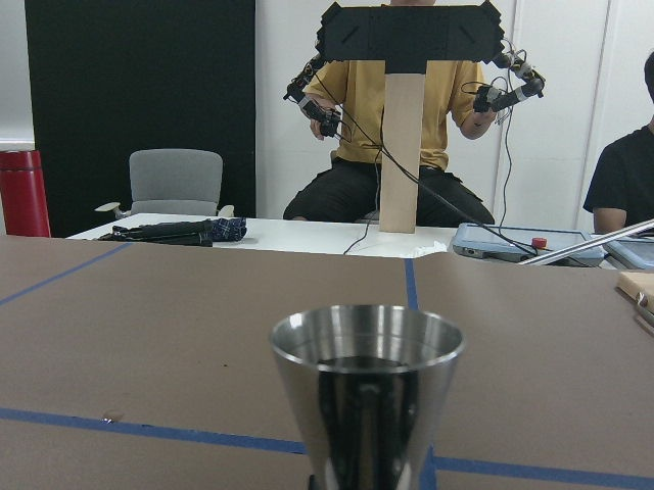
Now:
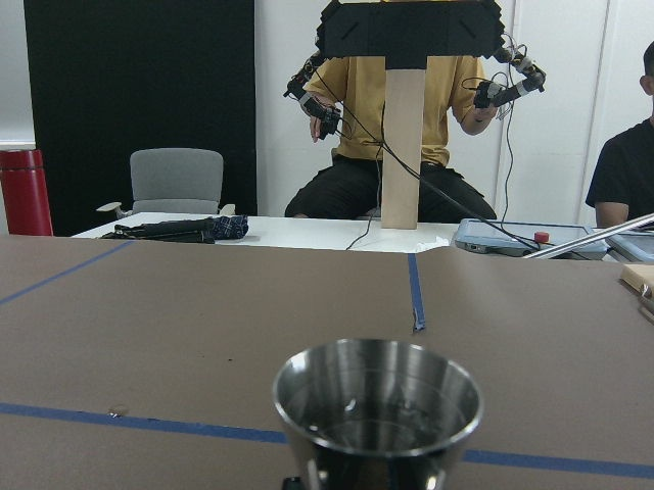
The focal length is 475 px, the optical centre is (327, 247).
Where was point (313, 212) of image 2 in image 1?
[311, 215]
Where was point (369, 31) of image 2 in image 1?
[369, 35]
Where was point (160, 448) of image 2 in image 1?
[154, 455]
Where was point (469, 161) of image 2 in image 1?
[468, 165]
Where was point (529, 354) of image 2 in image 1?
[524, 362]
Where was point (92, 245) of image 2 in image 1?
[90, 246]
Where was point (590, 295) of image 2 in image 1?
[585, 303]
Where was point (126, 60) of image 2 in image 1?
[126, 61]
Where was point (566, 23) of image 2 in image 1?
[566, 29]
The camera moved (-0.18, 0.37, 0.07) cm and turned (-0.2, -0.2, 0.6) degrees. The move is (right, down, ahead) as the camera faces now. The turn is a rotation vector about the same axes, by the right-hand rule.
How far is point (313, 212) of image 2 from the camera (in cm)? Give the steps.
Match in image 1: (311, 215)
Lens distortion: small
Corrected for the turn = (311, 215) rotated by (0.2, 0.2, -0.6) degrees = (312, 213)
Shift in x = 312 - 313 = -1 px, too small to triangulate
Estimated depth ≈ 140.9 cm
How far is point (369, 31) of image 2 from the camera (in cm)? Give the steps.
Match in image 1: (369, 35)
Lens distortion: small
Corrected for the turn = (369, 35) rotated by (0.2, 0.2, -0.6) degrees = (369, 33)
Shift in y = 33 - 31 = 2 px, too small to triangulate
Estimated depth ≈ 113.1 cm
